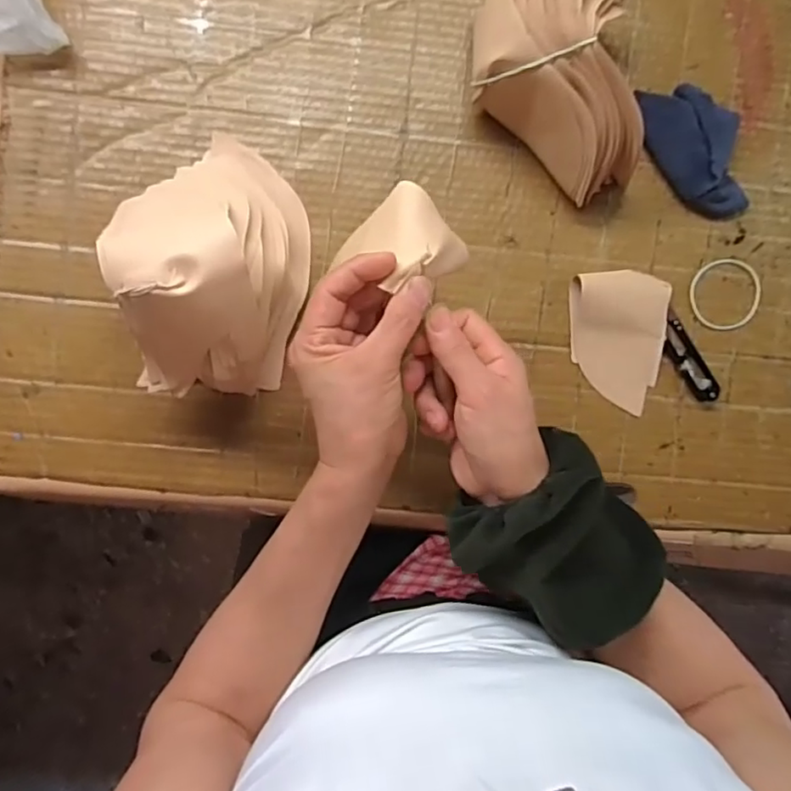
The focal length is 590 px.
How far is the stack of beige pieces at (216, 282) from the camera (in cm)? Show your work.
Edges: (218, 134), (218, 391)
True span ≈ 16.4 cm
Span in the image = 391 - 134 = 257 px
Distance from the camera = focal length · true span / span in the image = 590 · 16.4 / 257 = 37.6 cm
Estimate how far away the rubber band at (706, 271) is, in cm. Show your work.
Edges: (725, 257), (724, 332)
True span ≈ 5.7 cm
Span in the image = √((725 - 724)² + (332 - 257)²) = 75 px
Distance from the camera = focal length · true span / span in the image = 590 · 5.7 / 75 = 44.8 cm
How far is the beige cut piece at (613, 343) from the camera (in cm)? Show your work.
Edges: (629, 269), (629, 414)
True span ≈ 11.1 cm
Span in the image = 414 - 269 = 145 px
Distance from the camera = focal length · true span / span in the image = 590 · 11.1 / 145 = 45.2 cm
